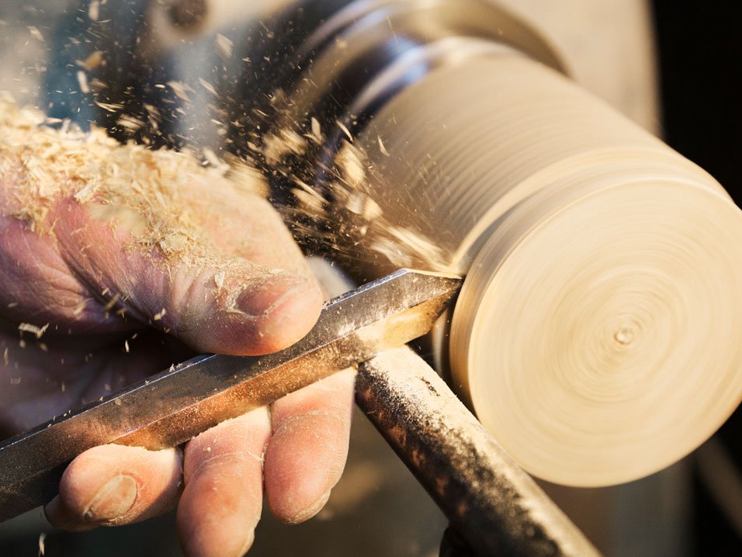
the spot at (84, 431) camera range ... 22.5cm
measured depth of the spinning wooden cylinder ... 22.9cm
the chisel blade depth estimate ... 22.7cm
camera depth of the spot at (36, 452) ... 22.4cm
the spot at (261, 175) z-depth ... 31.9cm
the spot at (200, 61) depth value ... 32.0cm
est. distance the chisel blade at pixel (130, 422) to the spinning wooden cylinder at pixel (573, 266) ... 11.1cm
